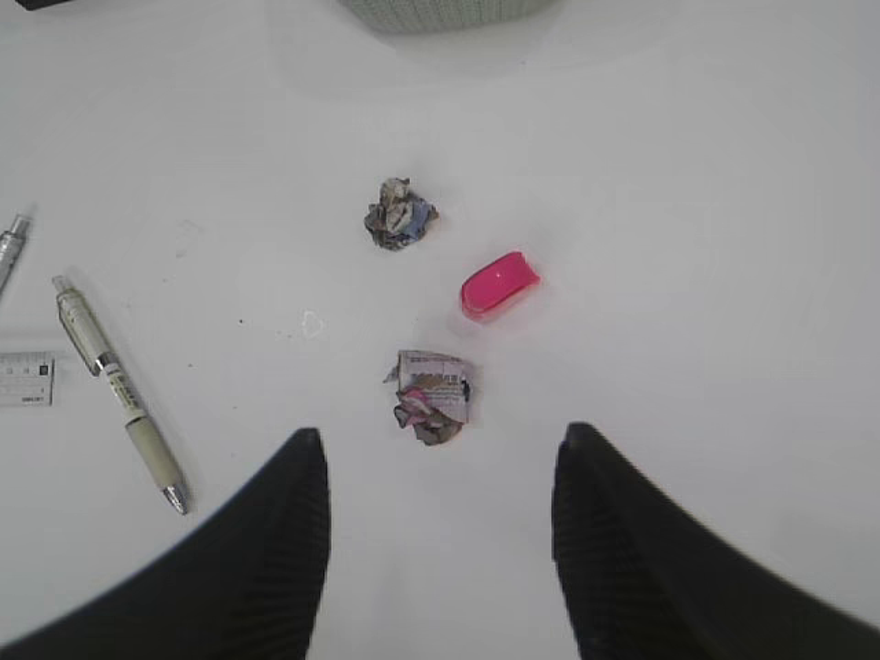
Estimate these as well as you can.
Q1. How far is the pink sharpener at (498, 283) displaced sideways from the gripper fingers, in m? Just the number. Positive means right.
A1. 0.032

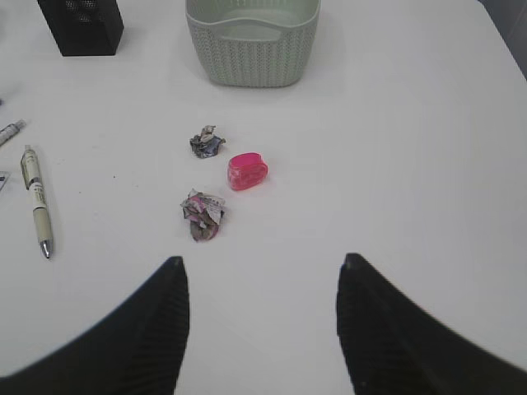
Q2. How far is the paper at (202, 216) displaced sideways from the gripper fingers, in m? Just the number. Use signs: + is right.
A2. -0.049

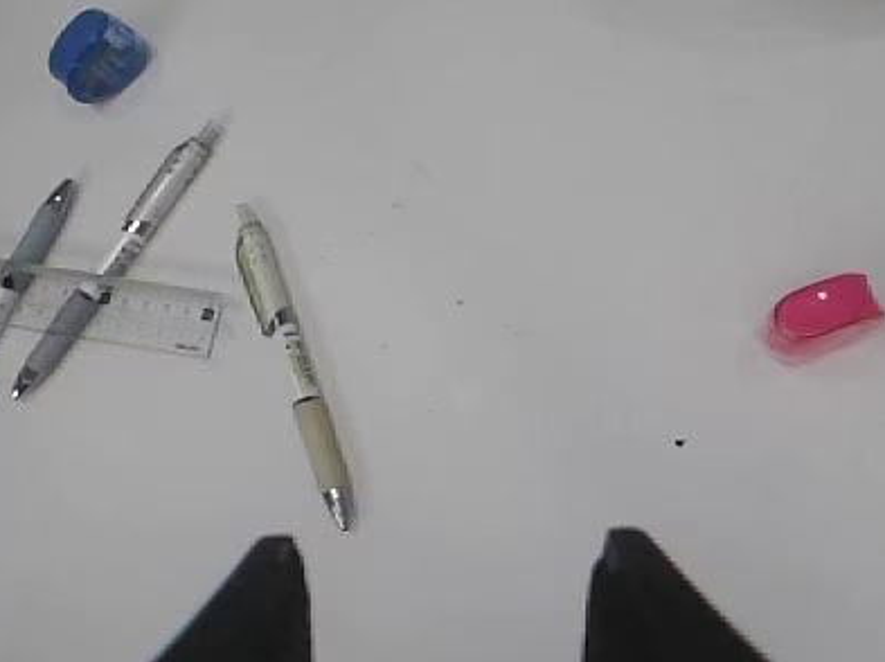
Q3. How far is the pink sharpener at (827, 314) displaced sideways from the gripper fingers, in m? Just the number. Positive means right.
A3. 0.137

